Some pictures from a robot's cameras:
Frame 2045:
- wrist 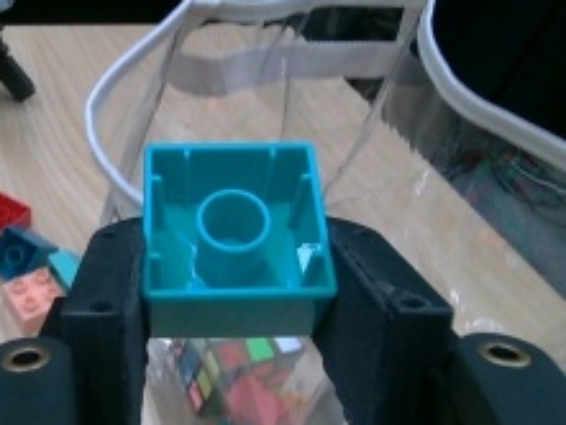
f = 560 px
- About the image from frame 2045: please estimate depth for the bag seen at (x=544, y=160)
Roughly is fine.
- 276mm
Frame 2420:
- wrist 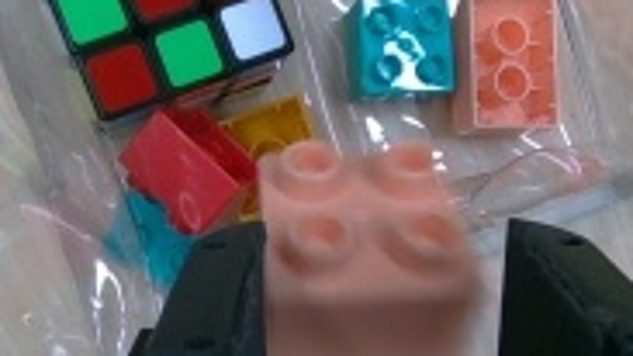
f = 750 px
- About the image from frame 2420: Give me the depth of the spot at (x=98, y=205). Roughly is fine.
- 250mm
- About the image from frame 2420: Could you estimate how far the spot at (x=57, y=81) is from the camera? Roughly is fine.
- 248mm
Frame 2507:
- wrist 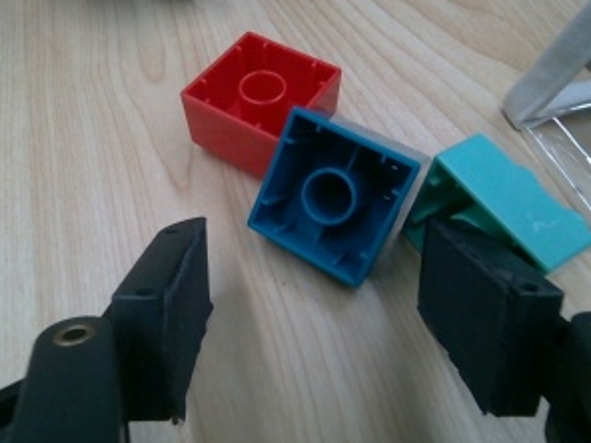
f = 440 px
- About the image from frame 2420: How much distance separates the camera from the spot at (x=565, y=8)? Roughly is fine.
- 286mm
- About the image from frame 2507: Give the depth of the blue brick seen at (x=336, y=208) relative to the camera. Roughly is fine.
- 99mm
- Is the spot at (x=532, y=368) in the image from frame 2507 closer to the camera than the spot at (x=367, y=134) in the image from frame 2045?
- Yes
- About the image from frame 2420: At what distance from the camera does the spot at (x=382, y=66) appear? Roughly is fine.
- 248mm
